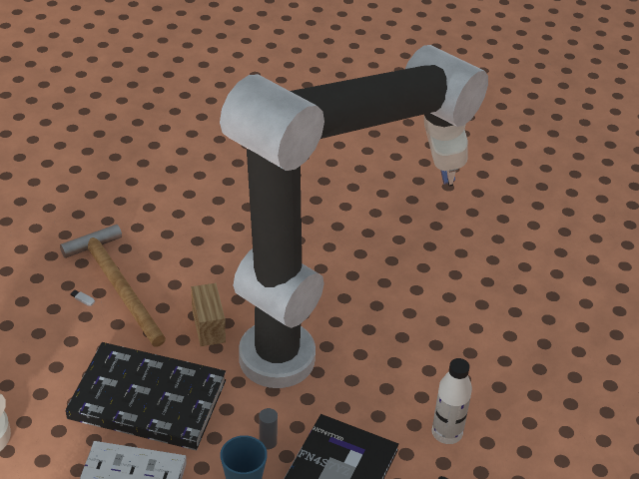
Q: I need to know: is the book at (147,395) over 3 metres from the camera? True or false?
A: false
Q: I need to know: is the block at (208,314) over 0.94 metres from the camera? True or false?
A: true
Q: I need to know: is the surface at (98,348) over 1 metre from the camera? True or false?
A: true
